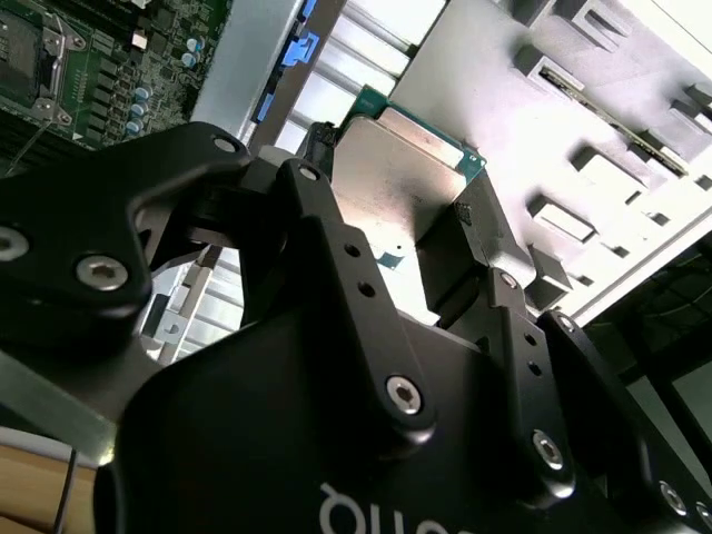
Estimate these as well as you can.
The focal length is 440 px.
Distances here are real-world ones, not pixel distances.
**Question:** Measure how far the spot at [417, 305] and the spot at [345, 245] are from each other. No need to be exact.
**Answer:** 14 in

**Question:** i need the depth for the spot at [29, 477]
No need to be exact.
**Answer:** 38 in

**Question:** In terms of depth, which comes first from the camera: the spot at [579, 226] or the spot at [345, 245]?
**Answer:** The spot at [345, 245]

